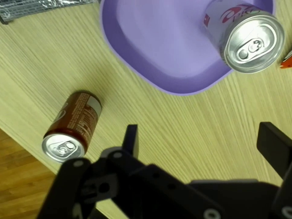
[INFO] shallower of the dark red Dr Pepper can near <77, 118> and the spot at <113, 90>: the dark red Dr Pepper can near <77, 118>
[INFO] distance from camera to the spot at <114, 18>: 28.7 cm
[INFO] range to the spot at <18, 173>: 164.4 cm
[INFO] spatial distance the spot at <18, 173> to the dark red Dr Pepper can near <77, 118>: 163.6 cm
